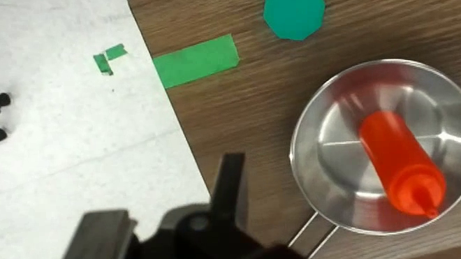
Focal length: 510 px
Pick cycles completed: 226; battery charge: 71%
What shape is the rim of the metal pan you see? The rim of the pan is round.
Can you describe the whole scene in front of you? I'm looking down at a surface that is partly brown and partly white, with my dark gripper at the bottom edge of the view. A shiny metal pan holding a squeeze bottle sits on the right. There are also some green strips and a teal piece nearby.
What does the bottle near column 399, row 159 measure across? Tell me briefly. Roughly 33 mm.
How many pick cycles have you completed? 226 cycles
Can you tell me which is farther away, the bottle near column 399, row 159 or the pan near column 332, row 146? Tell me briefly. I'd go with the pan.
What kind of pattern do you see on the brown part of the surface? Wood grain
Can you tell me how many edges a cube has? 12 edges
